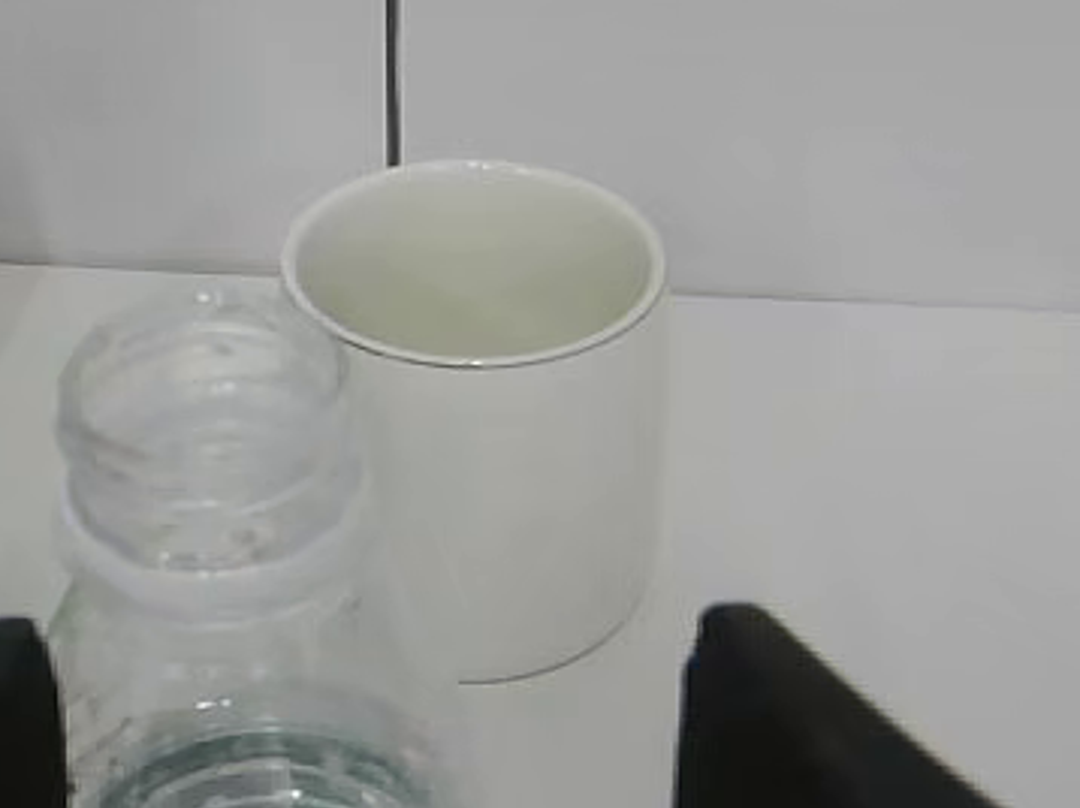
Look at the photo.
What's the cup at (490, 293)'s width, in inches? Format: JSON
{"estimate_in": 2.5}

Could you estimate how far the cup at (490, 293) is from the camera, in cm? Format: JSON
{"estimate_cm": 35.2}

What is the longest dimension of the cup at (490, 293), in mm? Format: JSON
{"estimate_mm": 112}

